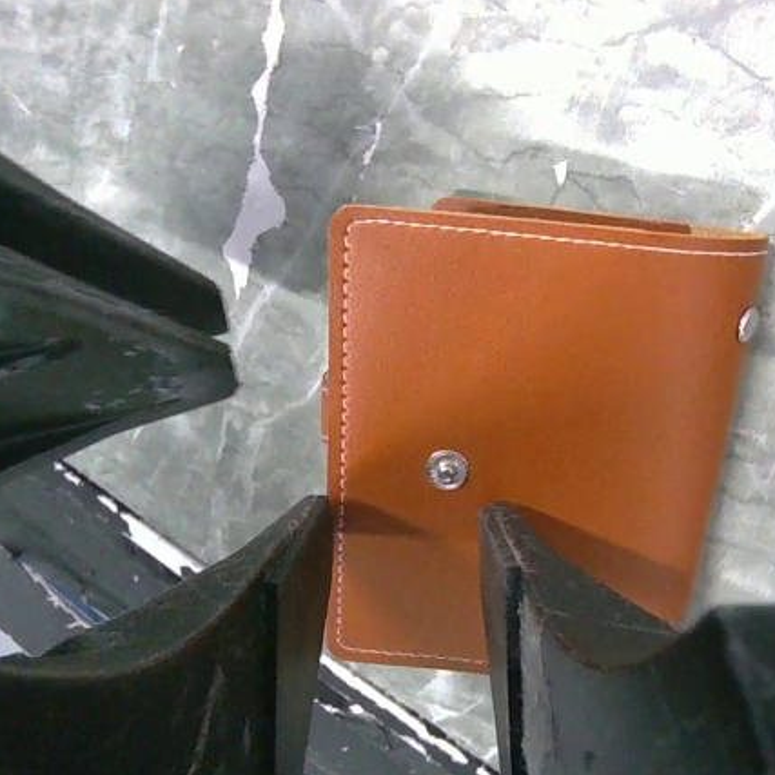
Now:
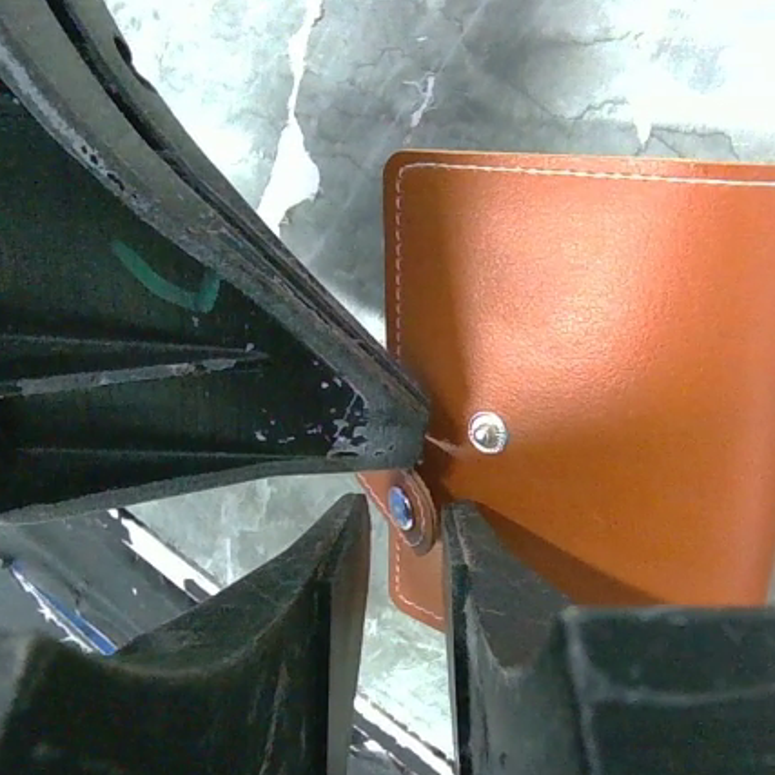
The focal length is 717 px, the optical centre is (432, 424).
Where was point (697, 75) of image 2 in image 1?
[603, 128]
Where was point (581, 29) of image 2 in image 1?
[505, 85]
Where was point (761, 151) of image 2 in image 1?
[658, 195]
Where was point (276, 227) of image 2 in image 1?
[247, 252]
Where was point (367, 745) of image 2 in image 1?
[352, 708]
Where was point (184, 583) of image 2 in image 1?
[180, 570]
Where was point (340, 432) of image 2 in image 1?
moved
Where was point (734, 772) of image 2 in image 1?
on the gripper
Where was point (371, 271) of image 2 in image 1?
hidden
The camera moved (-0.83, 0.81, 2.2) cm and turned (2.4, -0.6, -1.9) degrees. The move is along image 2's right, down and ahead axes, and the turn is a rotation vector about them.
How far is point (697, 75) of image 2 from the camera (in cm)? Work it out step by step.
Same point in image 1: (603, 128)
Lens distortion: small
Corrected for the turn = (603, 128) rotated by (-2.4, 0.6, 1.9) degrees = (617, 168)
Disparity in y = 168 - 75 = 93 px
Pixels from centre = 168 - 424 = -256 px
Depth = (focal length * move down - pixels from centre * move ahead) / disparity = (717 * 0.81 - (-256) * 2.2) / 93 = (580.77 - (-563.2)) / 93 = 1143.97 / 93 = 12.3 cm
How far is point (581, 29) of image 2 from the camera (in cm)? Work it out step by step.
Same point in image 1: (505, 85)
Lens distortion: small
Corrected for the turn = (505, 85) rotated by (-2.4, 0.6, 1.9) degrees = (522, 123)
Disparity in y = 123 - 29 = 94 px
Pixels from centre = 123 - 424 = -301 px
Depth = (focal length * move down - pixels from centre * move ahead) / disparity = (717 * 0.81 - (-301) * 2.2) / 94 = (580.77 - (-662.2)) / 94 = 1242.97 / 94 = 13.2 cm
